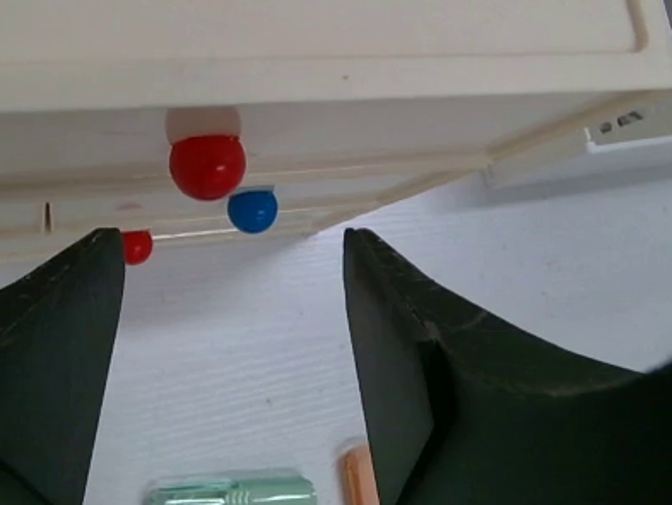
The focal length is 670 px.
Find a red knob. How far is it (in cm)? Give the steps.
Position in the image: (206, 163)
Edges: (170, 167), (245, 167)
Span in the image = 245 − 170 = 75 px
Actual span ≈ 1.9 cm
Distance = focal length × actual span ÷ span in the image = 670 × 1.9 ÷ 75 = 17.0 cm
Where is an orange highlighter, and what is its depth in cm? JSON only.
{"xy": [358, 485], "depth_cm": 34.9}
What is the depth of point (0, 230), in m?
0.247
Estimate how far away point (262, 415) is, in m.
0.354
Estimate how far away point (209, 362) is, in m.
0.353
